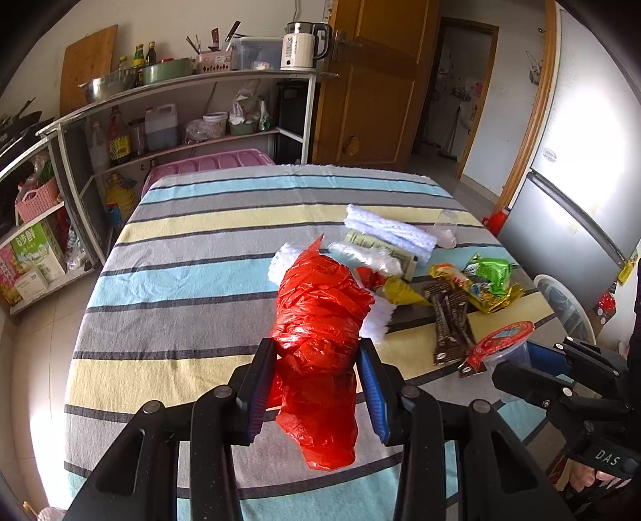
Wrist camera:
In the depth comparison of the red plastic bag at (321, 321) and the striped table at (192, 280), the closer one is the red plastic bag.
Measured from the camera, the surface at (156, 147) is 82.1 cm away.
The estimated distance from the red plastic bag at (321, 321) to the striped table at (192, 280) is 15.8 cm.
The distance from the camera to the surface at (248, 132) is 101.2 cm.
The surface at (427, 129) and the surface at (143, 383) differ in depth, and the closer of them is the surface at (143, 383).
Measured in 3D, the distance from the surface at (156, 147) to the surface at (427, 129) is 305.9 cm.
